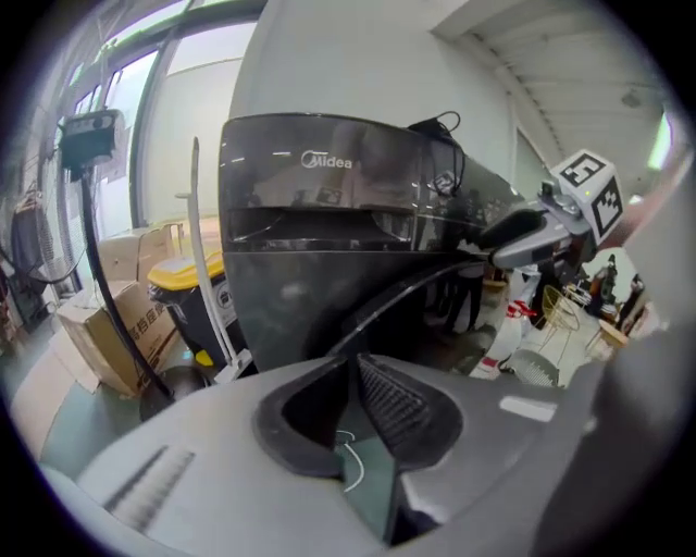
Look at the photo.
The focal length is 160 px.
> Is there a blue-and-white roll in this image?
No
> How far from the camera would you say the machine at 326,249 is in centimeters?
Approximately 16.0 cm
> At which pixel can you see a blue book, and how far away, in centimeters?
Blue book not visible
